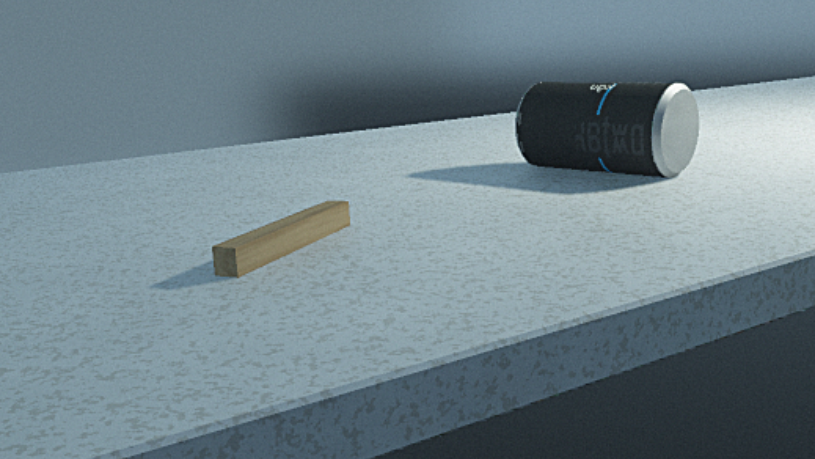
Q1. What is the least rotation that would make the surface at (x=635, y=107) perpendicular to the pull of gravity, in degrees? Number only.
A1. 55

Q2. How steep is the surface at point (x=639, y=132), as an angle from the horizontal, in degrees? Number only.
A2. 86

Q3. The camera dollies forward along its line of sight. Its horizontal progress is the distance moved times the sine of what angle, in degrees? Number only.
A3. 77

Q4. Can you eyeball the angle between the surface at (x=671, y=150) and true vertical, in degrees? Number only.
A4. 0

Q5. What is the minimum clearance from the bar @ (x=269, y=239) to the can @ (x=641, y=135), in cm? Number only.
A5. 19.8

